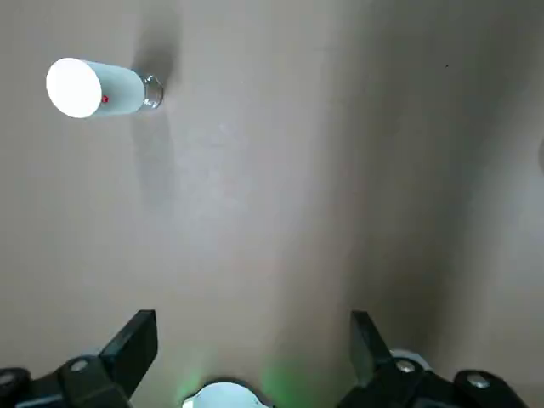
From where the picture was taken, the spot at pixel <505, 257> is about 571 mm away.
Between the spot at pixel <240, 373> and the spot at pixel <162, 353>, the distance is 165 mm.
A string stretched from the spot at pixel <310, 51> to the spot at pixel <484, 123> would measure 289 mm.
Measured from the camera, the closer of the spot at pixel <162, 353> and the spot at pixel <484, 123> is the spot at pixel <484, 123>.
